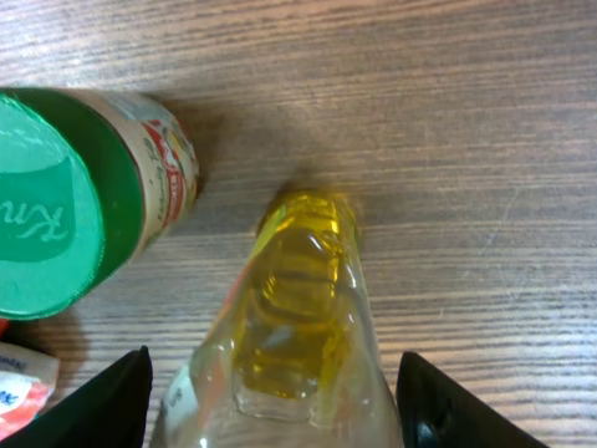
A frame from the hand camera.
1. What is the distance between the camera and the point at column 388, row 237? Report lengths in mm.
185
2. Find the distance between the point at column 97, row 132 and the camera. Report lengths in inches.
4.4
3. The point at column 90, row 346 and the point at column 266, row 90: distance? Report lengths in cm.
16.9
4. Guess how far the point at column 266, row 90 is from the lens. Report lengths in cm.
17.1
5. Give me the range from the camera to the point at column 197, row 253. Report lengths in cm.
19.5
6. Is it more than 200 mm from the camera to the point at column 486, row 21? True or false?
false
